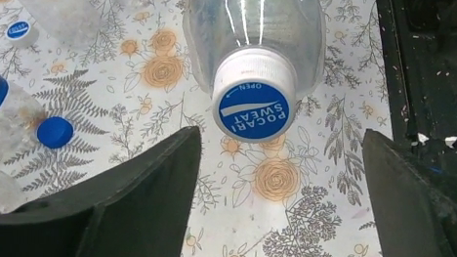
How big is the sideways gap from the hand to the floral table cover seen at x=280, y=248, and which way? Answer: Left by 0.1 inches
Distance between end-effector fingertips and the blue-labelled bottle seen at x=14, y=119? Answer: 12.2 inches
How far must you still advance to be level with the floral table cover seen at x=280, y=248? Answer: 0.8 inches
